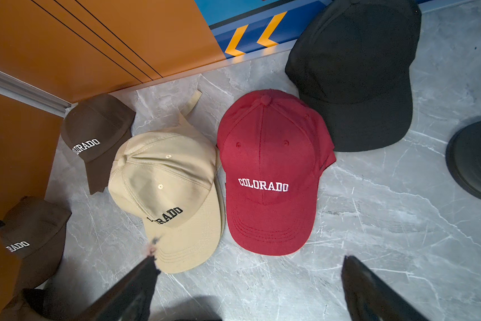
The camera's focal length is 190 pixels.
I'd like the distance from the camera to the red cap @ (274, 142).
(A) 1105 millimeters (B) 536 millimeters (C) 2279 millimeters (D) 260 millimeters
D
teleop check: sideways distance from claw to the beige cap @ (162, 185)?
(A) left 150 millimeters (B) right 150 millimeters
A
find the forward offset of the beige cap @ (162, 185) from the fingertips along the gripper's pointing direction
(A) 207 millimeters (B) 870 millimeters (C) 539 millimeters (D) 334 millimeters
A
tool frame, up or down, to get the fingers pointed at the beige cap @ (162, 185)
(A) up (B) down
B
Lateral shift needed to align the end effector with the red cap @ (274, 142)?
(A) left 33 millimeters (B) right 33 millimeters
B
